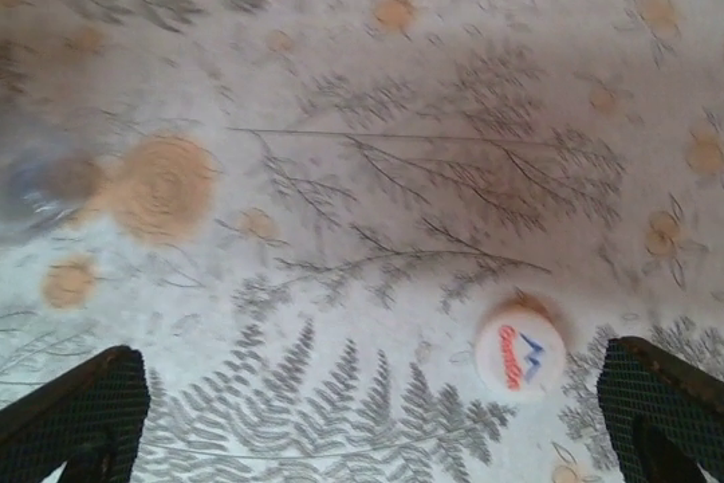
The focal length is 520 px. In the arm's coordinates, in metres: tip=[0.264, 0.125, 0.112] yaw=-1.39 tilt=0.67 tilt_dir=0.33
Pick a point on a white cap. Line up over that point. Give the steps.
White cap: at (522, 353)
Where the gripper would land: (405, 329)
Offset right in the picture ≈ 0.040 m
Offset up in the picture ≈ -0.007 m
Picture right, in the arm's axes = (cos(yaw), sin(yaw)) = (cos(-1.39), sin(-1.39)) = (0.180, -0.984)
Picture up, in the arm's axes = (-sin(yaw), cos(yaw)) = (0.984, 0.180)
Move = offset right * picture right + offset up * picture up = 0.040 * (0.180, -0.984) + (-0.007) * (0.984, 0.180) = (0.000, -0.041) m
Target = tip + move = (0.264, 0.125) + (0.000, -0.041) = (0.264, 0.084) m
Length of the move = sqrt(0.000^2 + (-0.041)^2) = 0.041 m
Lined up before the move (within 0.02 m)? 0.041 >= 0.02, so no
